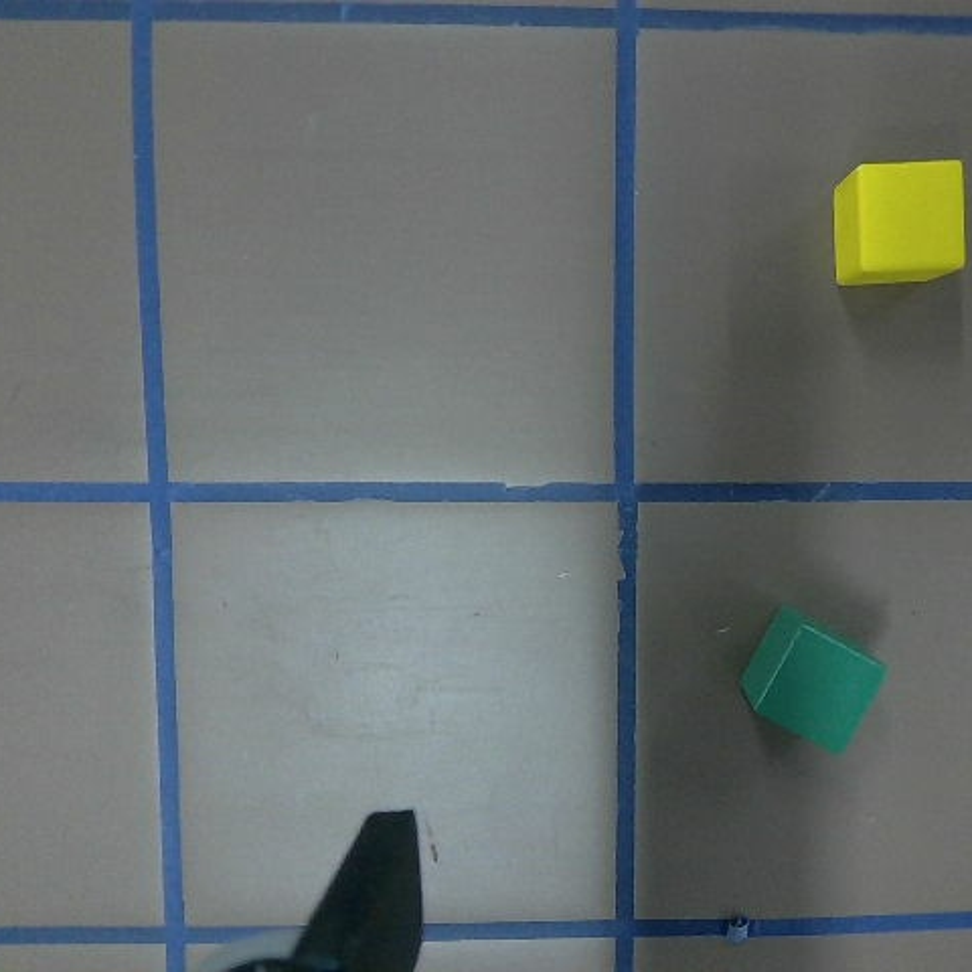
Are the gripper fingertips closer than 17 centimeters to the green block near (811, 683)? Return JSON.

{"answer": false}

